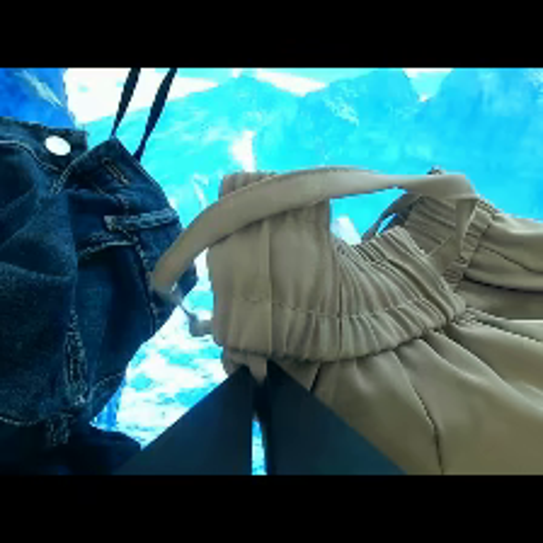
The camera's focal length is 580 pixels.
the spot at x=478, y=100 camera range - 16.5 inches
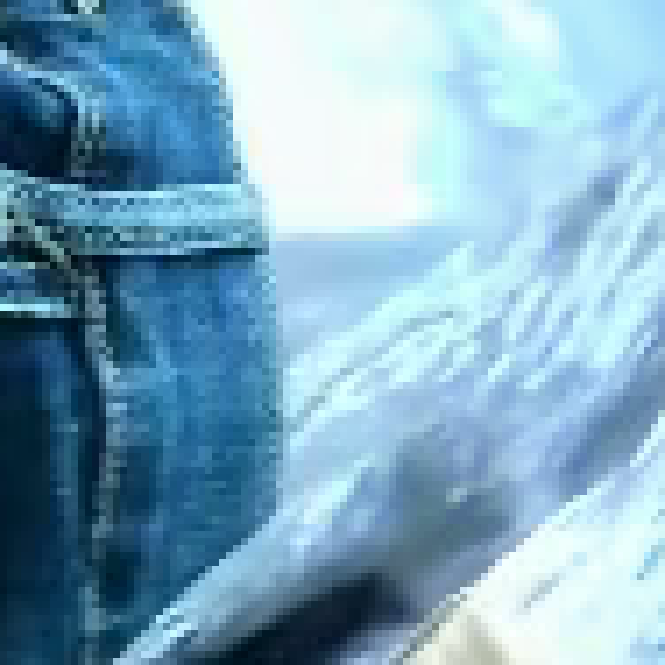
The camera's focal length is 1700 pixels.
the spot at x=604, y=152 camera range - 12.3 inches
